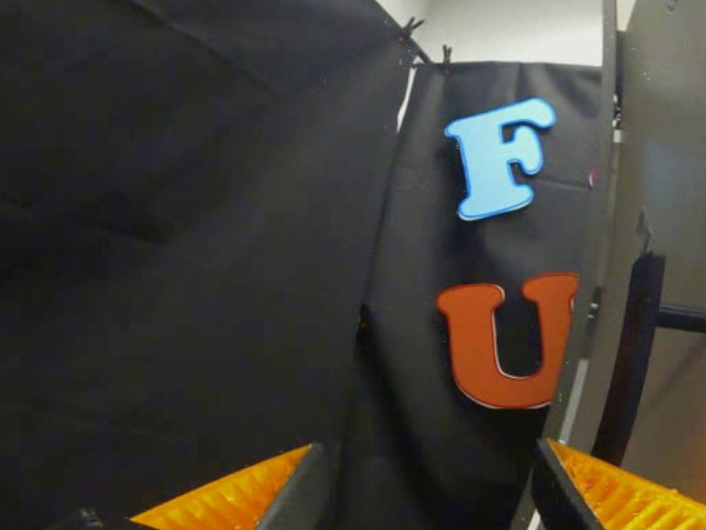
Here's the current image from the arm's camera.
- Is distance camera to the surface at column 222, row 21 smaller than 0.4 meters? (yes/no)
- no
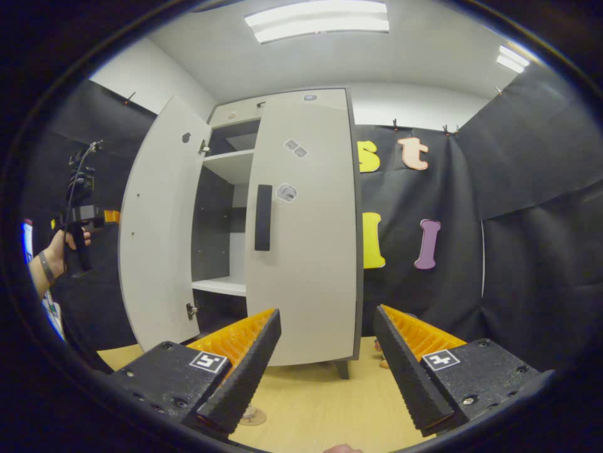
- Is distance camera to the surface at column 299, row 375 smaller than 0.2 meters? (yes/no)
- no
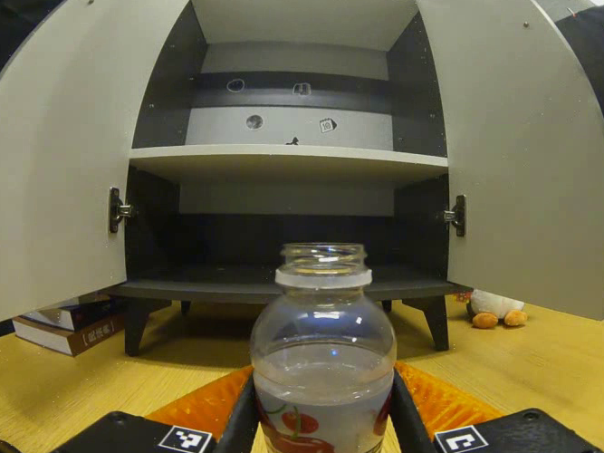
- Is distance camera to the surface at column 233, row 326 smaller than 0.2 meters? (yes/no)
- no
